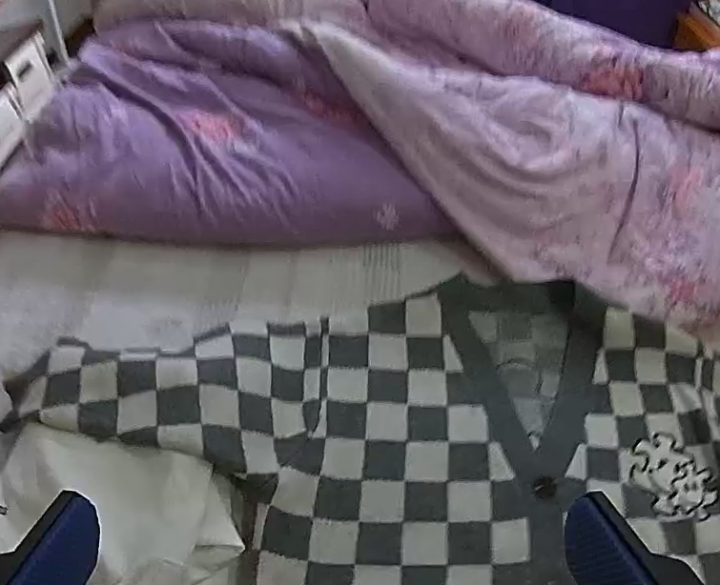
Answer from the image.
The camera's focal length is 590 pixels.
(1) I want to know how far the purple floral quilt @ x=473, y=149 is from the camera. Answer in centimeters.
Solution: 82.4 cm.
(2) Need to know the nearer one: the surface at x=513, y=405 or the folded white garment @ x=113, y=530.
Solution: The folded white garment @ x=113, y=530.
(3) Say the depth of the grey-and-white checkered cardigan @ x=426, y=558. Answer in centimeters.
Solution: 53.5 cm.
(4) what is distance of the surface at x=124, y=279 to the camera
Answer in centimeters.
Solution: 80.4 cm.
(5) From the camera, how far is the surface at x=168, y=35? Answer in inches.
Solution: 44.6 in.
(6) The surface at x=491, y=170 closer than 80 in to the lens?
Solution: Yes.
